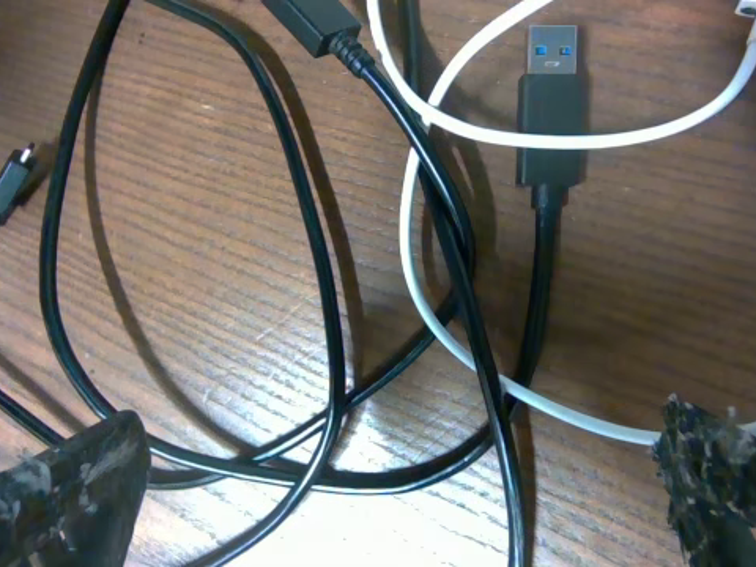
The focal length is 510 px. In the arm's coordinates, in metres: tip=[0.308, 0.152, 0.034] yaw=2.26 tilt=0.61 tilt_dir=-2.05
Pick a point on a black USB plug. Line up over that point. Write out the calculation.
Black USB plug: pixel (550, 87)
Spot straight below the gripper: (437, 432)
Gap right in the image ≈ 0.031 m
Gap up in the image ≈ 0.087 m
Image right, in the arm's axes = (cos(yaw), sin(yaw)) = (cos(2.26), sin(2.26)) = (-0.636, 0.772)
Image up, in the arm's axes = (-sin(yaw), cos(yaw)) = (-0.772, -0.636)
Move = gap right * image right + gap up * image up = 0.031 * (-0.636, 0.772) + 0.087 * (-0.772, -0.636) = (-0.087, -0.031) m
Target = tip + move = (0.308, 0.152) + (-0.087, -0.031) = (0.221, 0.121) m
Distance to move = sqrt((-0.087)^2 + (-0.031)^2) = 0.092 m
Already lined up (within 0.02 m)? 0.092 >= 0.02, so no
